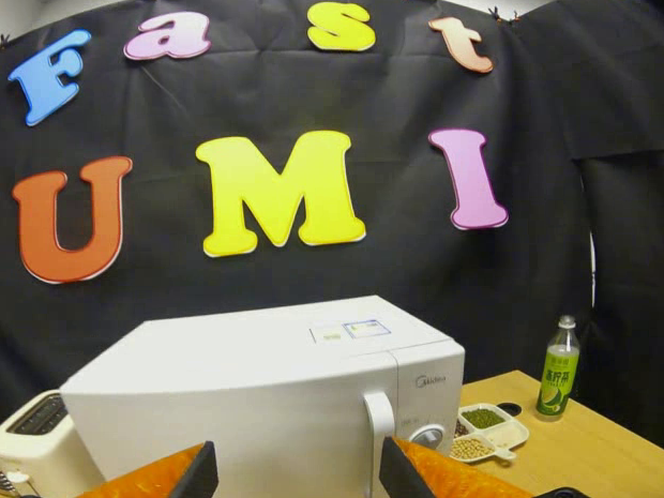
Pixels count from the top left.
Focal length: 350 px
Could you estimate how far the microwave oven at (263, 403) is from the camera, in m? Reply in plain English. Roughly 0.252 m.
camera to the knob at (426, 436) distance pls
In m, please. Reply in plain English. About 0.276 m.
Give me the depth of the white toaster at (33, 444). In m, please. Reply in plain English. 0.203 m or so.
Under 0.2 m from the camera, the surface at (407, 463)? yes
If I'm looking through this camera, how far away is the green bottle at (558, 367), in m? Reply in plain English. Roughly 0.415 m.
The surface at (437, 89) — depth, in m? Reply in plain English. Its depth is about 0.769 m.
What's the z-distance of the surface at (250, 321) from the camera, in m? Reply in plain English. 0.437 m or so.
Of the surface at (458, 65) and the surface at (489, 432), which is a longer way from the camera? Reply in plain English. It's the surface at (458, 65).
